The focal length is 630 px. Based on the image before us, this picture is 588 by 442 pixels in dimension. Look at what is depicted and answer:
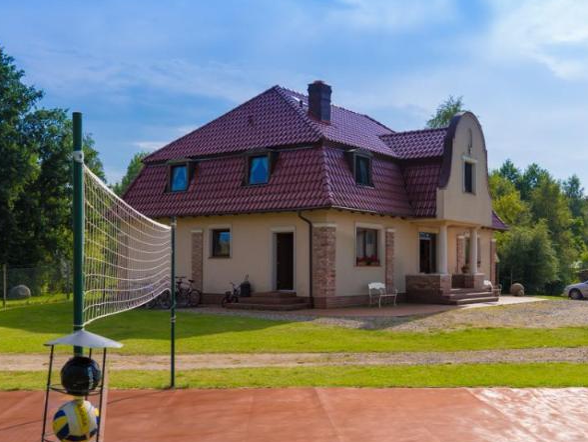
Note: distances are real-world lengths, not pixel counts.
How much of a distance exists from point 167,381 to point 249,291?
1327 cm

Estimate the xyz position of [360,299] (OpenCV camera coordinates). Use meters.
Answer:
(2.50, 2.92, 23.10)

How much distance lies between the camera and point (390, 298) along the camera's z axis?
24.0m

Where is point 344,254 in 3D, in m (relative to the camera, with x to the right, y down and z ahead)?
(1.86, 1.23, 22.56)

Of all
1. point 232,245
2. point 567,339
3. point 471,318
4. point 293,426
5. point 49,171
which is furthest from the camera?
point 49,171

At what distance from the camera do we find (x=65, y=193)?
130 ft

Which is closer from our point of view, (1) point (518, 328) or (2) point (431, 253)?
(1) point (518, 328)

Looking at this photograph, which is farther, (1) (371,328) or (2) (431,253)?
(2) (431,253)

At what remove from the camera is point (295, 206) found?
71.2 ft

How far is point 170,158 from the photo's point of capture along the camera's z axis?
86.9ft

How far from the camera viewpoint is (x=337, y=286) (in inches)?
877

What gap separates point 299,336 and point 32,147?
27819 millimetres

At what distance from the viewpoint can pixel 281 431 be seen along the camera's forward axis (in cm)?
707

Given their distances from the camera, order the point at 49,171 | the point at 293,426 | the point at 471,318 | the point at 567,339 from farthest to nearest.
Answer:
the point at 49,171
the point at 471,318
the point at 567,339
the point at 293,426

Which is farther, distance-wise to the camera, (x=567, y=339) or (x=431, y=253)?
(x=431, y=253)

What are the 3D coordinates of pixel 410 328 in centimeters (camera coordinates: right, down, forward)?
(322, 296, 1701)

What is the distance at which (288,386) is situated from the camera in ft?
31.4

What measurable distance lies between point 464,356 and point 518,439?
20.8 ft

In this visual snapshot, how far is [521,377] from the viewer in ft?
33.5

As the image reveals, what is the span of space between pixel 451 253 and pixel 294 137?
8.99 metres

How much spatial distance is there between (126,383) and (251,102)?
18831 millimetres

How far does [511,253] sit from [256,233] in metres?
20.2

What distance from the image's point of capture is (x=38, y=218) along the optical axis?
37378mm
